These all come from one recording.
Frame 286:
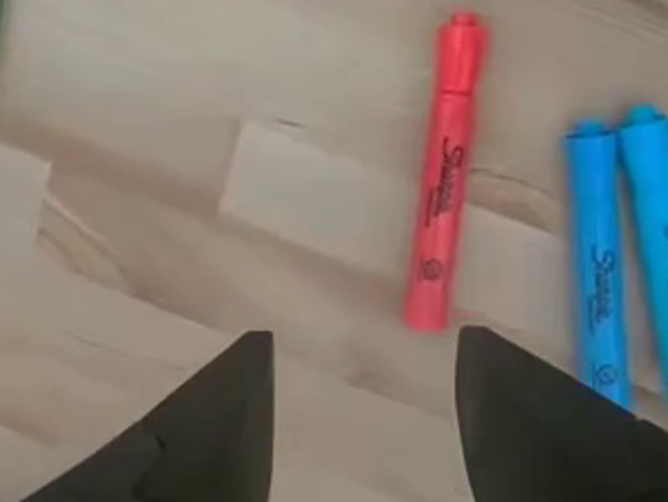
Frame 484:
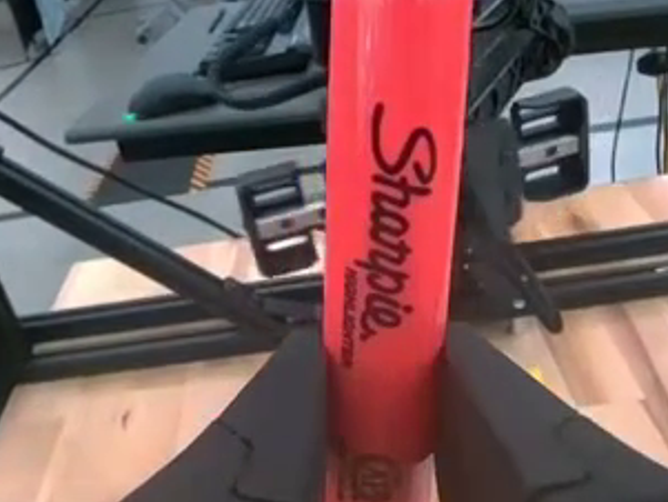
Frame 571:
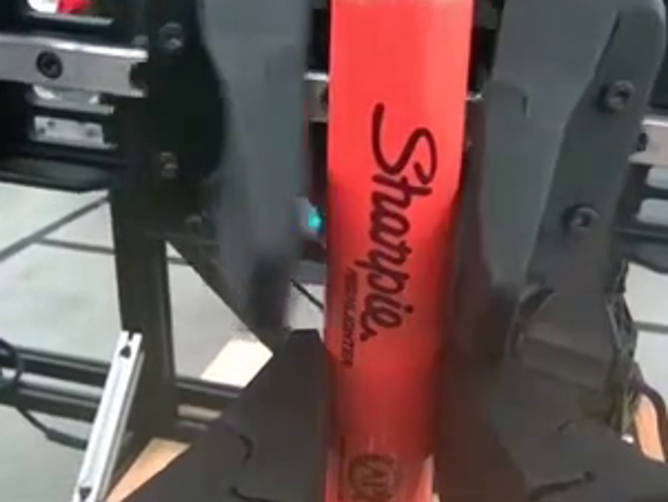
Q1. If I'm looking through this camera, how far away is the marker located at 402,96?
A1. 0.082m.

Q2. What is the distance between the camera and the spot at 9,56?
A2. 0.150m.

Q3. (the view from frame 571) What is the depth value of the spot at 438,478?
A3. 0.091m.

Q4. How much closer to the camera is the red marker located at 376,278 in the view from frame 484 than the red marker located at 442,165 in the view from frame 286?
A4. 0.180m.

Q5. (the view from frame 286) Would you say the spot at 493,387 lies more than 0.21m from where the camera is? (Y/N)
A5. N.

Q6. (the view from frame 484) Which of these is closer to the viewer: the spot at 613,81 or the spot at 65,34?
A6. The spot at 613,81.

